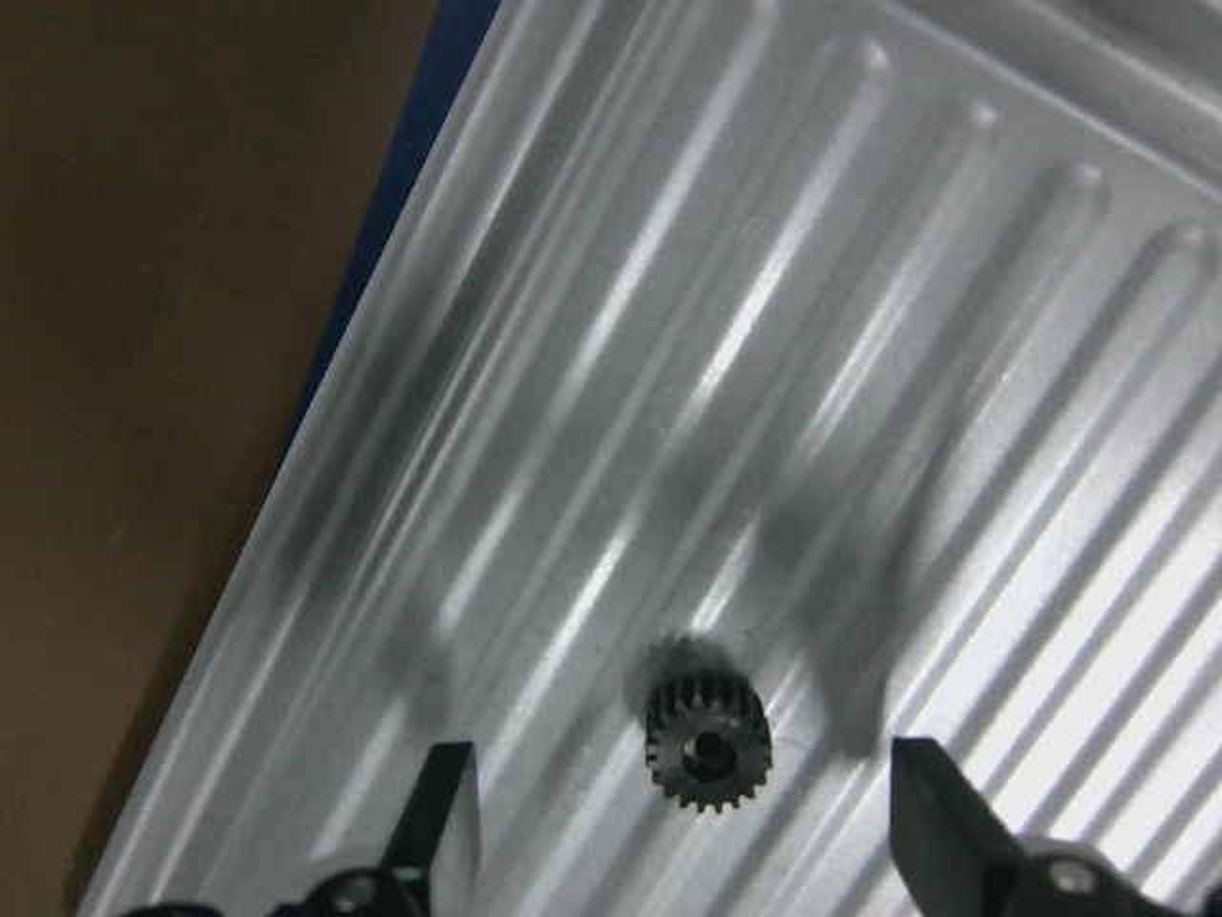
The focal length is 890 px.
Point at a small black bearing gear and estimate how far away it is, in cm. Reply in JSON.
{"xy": [707, 725], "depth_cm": 15.0}
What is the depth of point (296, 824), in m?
0.169
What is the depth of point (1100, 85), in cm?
13.6
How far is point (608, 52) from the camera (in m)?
0.139
